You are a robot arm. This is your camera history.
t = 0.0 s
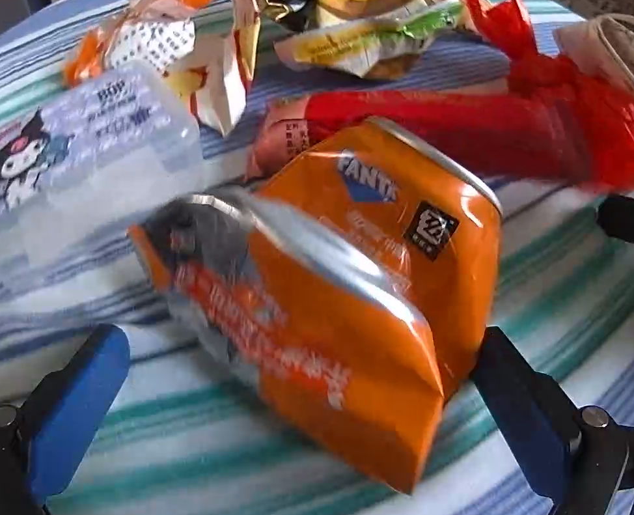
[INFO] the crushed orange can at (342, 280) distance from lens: 0.070 m
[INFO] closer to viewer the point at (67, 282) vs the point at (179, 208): the point at (179, 208)
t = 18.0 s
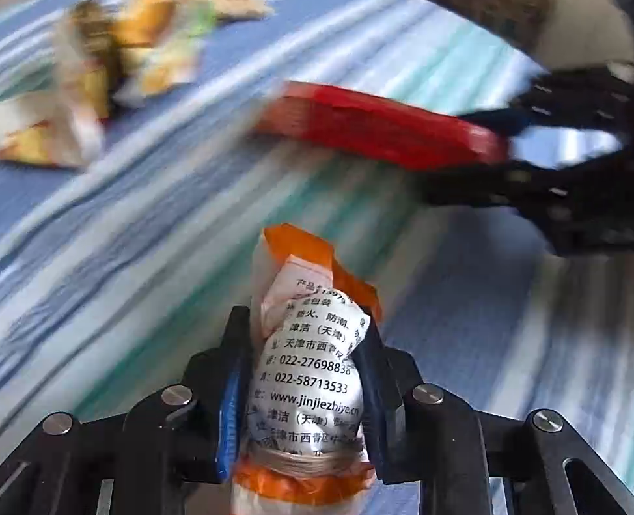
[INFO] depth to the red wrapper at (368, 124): 0.178 m
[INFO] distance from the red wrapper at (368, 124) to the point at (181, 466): 0.158 m
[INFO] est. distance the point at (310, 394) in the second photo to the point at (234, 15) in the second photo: 0.255 m
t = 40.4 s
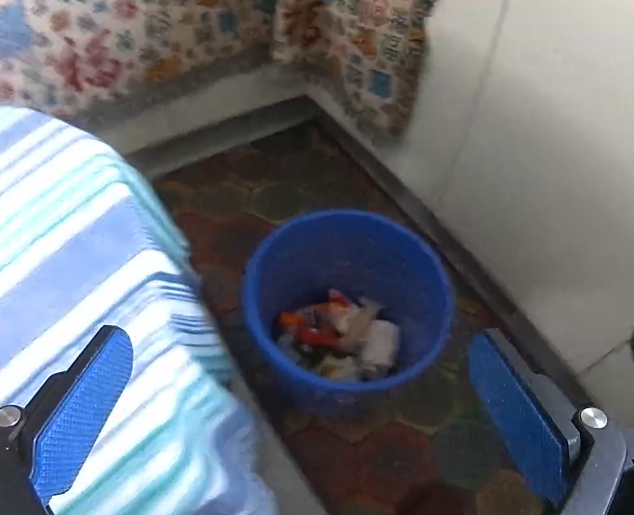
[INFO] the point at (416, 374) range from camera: 0.426 m
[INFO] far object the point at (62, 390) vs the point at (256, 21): the point at (256, 21)
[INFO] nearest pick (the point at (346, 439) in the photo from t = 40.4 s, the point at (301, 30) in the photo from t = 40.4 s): the point at (346, 439) in the photo from t = 40.4 s
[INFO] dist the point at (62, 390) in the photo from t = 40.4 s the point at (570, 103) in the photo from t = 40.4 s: 0.556 m
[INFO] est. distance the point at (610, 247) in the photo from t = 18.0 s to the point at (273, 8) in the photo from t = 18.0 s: 0.293 m
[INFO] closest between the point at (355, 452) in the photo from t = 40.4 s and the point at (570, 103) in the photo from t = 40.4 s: the point at (570, 103) in the photo from t = 40.4 s
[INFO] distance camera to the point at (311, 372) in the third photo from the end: 0.079 m
